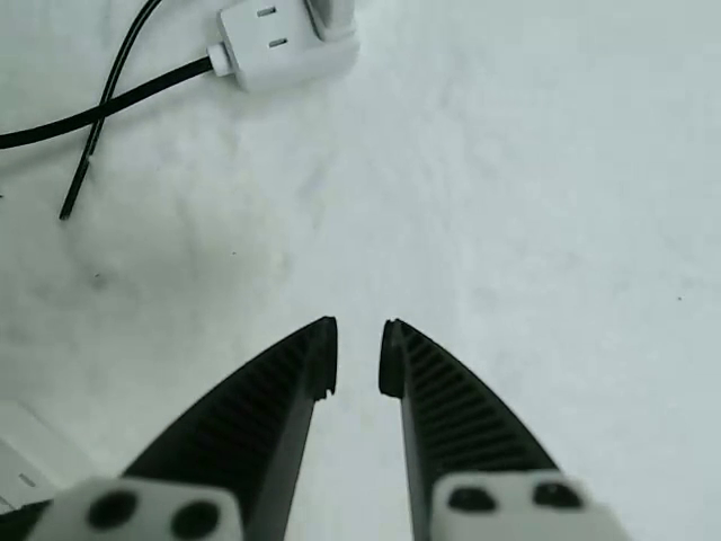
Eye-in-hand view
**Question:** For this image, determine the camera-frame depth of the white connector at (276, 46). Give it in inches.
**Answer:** 7.4

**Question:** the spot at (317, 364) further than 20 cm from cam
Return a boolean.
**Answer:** False

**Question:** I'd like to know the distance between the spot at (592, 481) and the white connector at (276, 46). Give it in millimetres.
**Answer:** 213

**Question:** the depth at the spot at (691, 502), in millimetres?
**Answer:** 213

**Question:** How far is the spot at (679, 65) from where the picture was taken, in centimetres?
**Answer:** 21.2

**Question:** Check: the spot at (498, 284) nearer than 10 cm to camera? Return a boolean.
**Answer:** False

